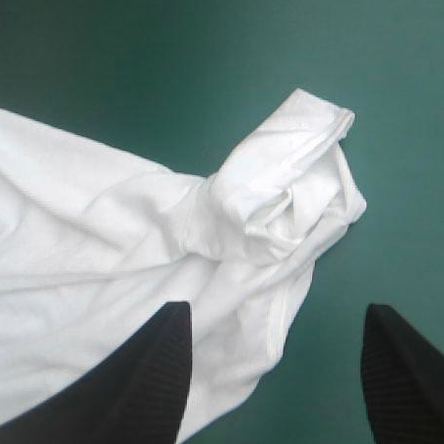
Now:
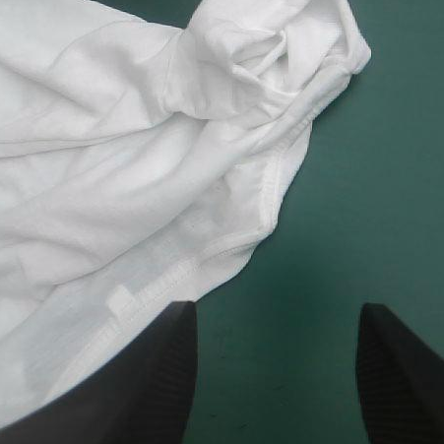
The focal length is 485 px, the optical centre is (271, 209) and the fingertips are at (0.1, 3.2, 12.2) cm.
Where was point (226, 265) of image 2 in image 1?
[235, 392]
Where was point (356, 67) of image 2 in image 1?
[354, 218]
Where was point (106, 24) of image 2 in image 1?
[136, 174]
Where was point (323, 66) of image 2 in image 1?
[325, 215]
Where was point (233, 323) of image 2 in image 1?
out of view
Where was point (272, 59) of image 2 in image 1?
[279, 211]
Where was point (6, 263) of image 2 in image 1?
[35, 387]
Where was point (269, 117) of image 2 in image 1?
[277, 259]
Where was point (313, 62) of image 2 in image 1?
[315, 213]
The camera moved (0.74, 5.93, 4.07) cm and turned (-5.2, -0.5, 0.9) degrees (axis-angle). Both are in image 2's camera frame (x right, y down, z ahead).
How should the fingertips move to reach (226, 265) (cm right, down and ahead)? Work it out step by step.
Same point in image 1: (235, 392)
Lens distortion: small
Corrected for the turn = (235, 392) rotated by (5.2, 0.5, -0.9) degrees = (243, 344)
Disparity in y = 344 - 265 = 79 px
Pixels from centre = 344 - 209 = 135 px
Depth = (focal length * move down - pixels from centre * move ahead) / disparity = (485 * 5.93 - 135 * 4.07) / 79 = (2876.05 - 549.45) / 79 = 2326.6 / 79 = 29.5 cm
Right of the camera = (x - centre x) * depth / focal length = (226 - 271) * 29.5 / 485 = -2.7 cm
Down from the camera = (y - centre y) * depth / focal length = (265 - 209) * 29.5 / 485 = 3.4 cm
Offset = (right, down, depth) - fingertips = (-2.7, 3.4, 29.5) - (0.1, 3.2, 12.2) = (-2.8, 0.2, 17.3) cm
Would the fingertips close on that exact spot? no
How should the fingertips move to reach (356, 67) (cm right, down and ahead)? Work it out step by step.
Same point in image 1: (354, 218)
Lens distortion: small
Corrected for the turn = (354, 218) rotated by (5.2, 0.5, -0.9) degrees = (358, 173)
Disparity in y = 173 - 67 = 106 px
Pixels from centre = 173 - 209 = -36 px
Depth = (focal length * move down - pixels from centre * move ahead) / disparity = (485 * 5.93 - (-36) * 4.07) / 106 = (2876.05 - (-146.52)) / 106 = 3022.57 / 106 = 28.5 cm
Right of the camera = (x - centre x) * depth / focal length = (356 - 271) * 28.5 / 485 = 5.0 cm
Down from the camera = (y - centre y) * depth / focal length = (67 - 209) * 28.5 / 485 = -8.3 cm
Offset = (right, down, depth) - fingertips = (5.0, -8.3, 28.5) - (0.1, 3.2, 12.2) = (4.9, -11.5, 16.3) cm
Would the fingertips close on that exact spot? no
